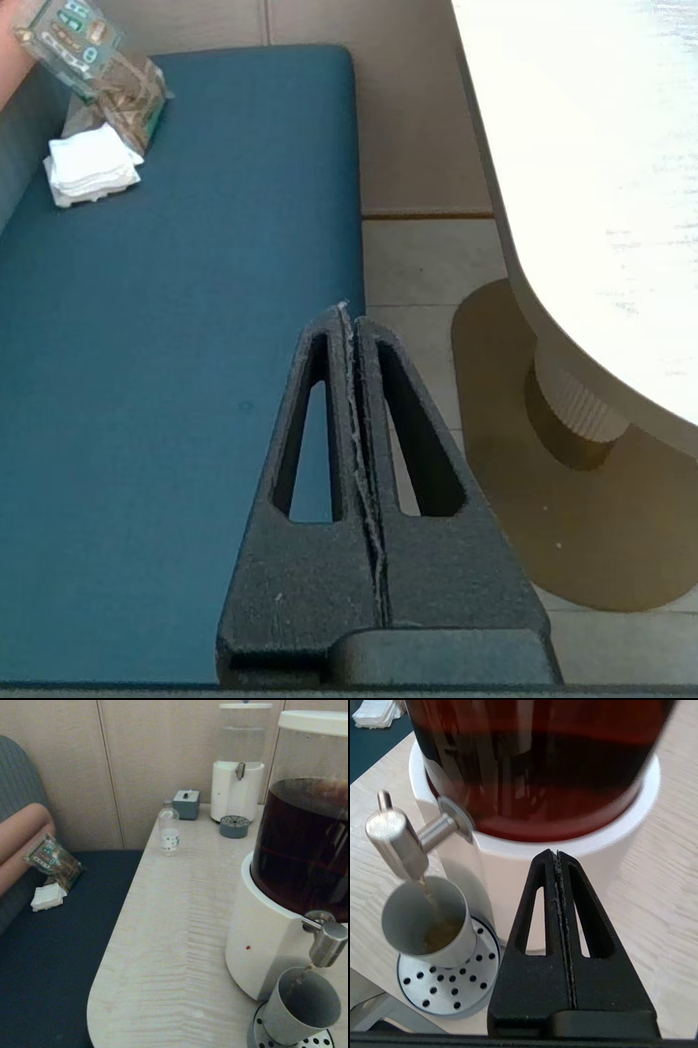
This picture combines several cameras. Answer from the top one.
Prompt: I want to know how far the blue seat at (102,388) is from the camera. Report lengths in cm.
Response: Approximately 69.0 centimeters.

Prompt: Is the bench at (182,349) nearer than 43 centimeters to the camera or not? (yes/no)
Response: no

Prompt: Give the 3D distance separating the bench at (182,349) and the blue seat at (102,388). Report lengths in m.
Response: Straight line: 0.102 meters.

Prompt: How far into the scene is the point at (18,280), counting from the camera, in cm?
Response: Maybe 81.3 centimeters.

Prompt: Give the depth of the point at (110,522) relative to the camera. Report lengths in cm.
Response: Roughly 58.2 centimeters.

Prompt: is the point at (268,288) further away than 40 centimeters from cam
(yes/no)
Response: yes

